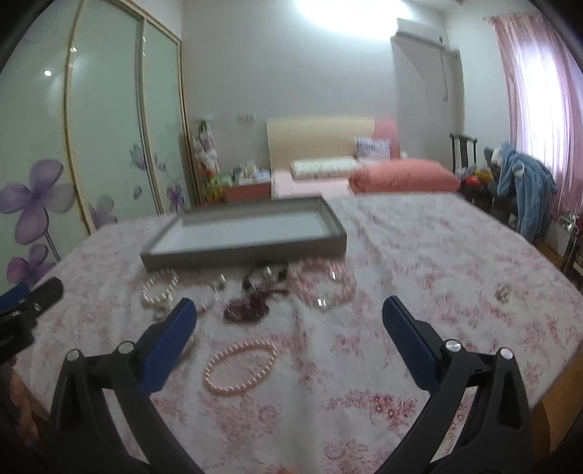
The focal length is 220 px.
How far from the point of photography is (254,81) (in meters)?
1.939

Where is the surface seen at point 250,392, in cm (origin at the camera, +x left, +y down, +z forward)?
(3.2, 12.5, 14.8)

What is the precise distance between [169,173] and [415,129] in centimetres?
278.0

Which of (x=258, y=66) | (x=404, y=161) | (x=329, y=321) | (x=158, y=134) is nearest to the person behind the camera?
(x=329, y=321)

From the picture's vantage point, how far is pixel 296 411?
0.132m

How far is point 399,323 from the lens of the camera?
0.085 m

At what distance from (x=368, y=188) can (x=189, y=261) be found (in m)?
1.252

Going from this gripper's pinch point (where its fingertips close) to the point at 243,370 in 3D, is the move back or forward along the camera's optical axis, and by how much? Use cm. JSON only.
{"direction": "forward", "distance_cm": 3.9}

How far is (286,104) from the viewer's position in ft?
6.836

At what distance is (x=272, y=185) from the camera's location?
2008mm

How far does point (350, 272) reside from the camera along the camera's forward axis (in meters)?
0.284

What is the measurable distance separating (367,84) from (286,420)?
2.789 metres

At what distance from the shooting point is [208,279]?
29.4 cm

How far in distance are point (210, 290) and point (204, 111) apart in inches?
95.46

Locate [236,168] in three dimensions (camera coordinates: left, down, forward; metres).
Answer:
(0.592, -0.757, 2.321)

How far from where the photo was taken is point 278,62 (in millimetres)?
1859

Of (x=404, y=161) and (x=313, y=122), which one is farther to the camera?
(x=313, y=122)

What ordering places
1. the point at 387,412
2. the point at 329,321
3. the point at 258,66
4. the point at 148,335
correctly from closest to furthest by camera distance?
the point at 148,335
the point at 387,412
the point at 329,321
the point at 258,66

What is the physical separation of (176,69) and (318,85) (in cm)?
157.1

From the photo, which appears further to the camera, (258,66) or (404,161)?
(258,66)

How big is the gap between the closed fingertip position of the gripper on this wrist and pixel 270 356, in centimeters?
9.0

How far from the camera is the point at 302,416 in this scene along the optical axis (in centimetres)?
12.8

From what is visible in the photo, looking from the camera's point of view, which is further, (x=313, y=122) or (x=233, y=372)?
(x=313, y=122)

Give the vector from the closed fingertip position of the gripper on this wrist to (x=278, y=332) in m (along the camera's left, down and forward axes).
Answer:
(0.013, 0.057, 0.078)

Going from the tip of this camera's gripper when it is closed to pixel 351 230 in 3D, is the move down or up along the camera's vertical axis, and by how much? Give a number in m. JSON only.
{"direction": "up", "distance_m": 0.049}

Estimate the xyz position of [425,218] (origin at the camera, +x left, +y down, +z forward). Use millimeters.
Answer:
(-290, -42, 417)

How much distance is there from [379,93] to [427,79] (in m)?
0.847
